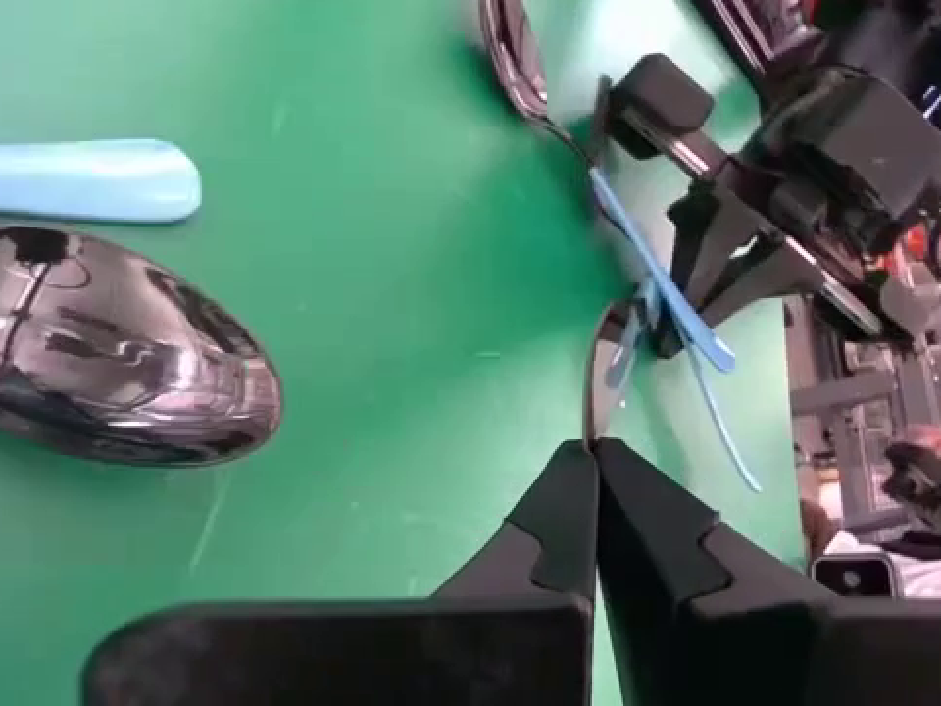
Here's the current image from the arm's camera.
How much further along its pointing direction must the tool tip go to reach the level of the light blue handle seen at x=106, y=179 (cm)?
about 3.9 cm
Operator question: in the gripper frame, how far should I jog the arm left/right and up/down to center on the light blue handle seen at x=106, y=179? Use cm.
left 10.0 cm, up 4.6 cm
